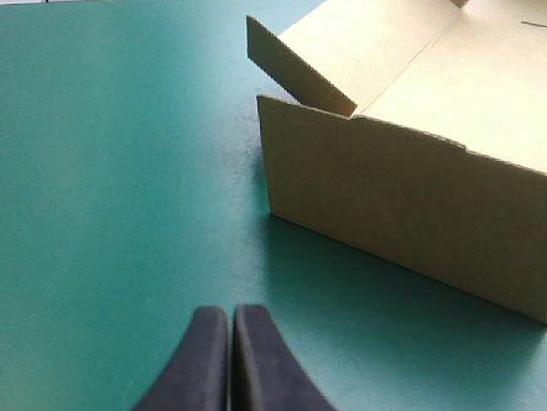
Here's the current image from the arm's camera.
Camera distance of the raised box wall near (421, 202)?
332 mm.

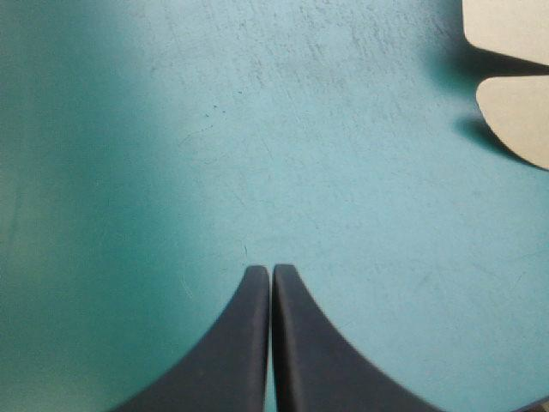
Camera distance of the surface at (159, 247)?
335 mm.

